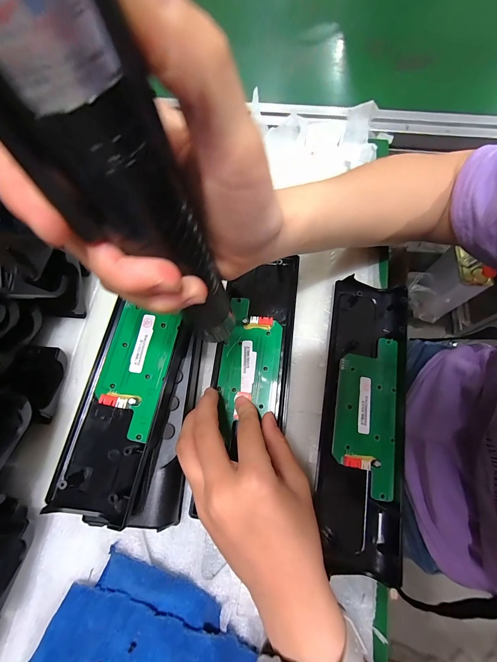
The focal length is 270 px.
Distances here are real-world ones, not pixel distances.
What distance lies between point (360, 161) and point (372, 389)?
0.897ft

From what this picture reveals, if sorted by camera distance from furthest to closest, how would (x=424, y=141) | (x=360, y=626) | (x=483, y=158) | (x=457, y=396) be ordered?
1. (x=424, y=141)
2. (x=457, y=396)
3. (x=483, y=158)
4. (x=360, y=626)

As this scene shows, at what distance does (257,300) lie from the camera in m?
0.267

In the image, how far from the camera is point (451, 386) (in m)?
0.340

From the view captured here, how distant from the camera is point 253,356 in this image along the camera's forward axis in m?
0.254

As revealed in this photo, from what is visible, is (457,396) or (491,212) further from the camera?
(457,396)

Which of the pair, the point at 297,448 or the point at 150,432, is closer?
the point at 150,432

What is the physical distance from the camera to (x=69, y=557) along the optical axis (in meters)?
0.215

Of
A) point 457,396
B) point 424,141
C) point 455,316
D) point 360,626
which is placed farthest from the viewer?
point 455,316

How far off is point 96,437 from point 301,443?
0.168 m

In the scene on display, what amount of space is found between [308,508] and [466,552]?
0.889ft

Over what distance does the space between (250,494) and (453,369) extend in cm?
34.3

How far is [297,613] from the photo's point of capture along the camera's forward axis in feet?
0.494

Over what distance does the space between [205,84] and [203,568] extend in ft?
0.941

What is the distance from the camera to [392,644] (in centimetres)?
73.7

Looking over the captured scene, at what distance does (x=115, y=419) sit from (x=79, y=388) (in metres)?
0.075

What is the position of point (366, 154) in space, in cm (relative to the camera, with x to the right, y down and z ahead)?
(14.6, -21.3, 34.1)

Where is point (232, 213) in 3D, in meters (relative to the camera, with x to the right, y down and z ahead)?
(-0.007, -0.049, 0.120)

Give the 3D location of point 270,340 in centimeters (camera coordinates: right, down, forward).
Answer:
(2.2, 1.1, 25.8)

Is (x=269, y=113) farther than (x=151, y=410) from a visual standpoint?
Yes

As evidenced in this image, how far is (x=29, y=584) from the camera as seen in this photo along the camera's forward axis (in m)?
0.210

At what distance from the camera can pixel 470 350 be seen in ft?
1.232

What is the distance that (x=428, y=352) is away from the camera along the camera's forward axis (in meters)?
0.425
